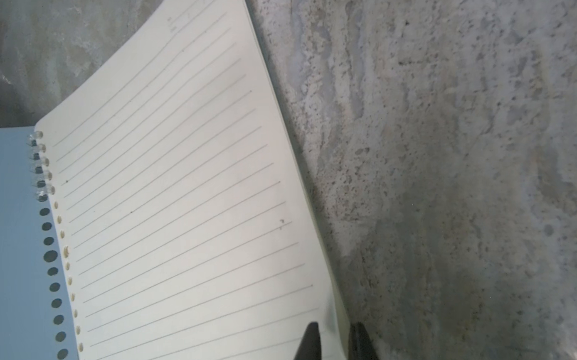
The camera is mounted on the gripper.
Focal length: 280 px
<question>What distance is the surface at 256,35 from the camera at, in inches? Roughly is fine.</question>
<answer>5 in.</answer>
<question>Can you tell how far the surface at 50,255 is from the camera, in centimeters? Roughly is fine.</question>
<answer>Maybe 22 cm.</answer>
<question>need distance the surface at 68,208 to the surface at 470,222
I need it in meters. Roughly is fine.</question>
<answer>Roughly 0.24 m in a straight line.</answer>
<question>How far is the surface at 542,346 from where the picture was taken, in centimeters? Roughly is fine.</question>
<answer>The camera is 7 cm from the surface at 542,346.</answer>
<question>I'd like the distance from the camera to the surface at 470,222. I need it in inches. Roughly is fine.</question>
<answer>Close to 3 in.</answer>
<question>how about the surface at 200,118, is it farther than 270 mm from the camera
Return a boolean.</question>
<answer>False</answer>
